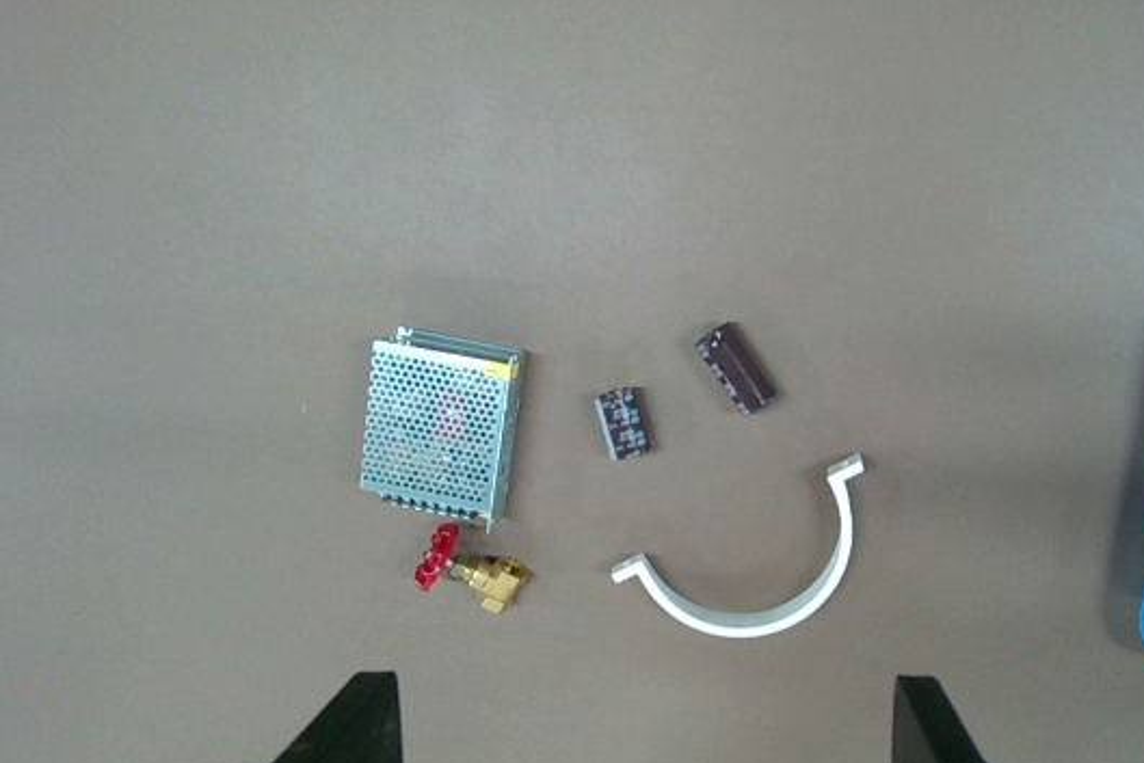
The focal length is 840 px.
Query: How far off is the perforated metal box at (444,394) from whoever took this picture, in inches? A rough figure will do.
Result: approx. 23 inches
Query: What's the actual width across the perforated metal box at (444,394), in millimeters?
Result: approx. 105 millimeters
